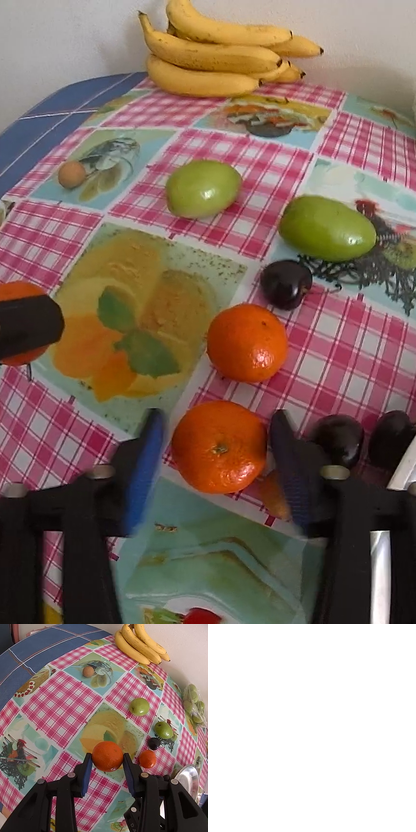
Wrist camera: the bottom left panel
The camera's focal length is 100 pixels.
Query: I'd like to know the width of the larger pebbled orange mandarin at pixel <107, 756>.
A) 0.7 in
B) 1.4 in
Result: B)
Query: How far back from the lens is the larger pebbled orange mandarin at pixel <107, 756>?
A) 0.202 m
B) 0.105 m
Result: B)
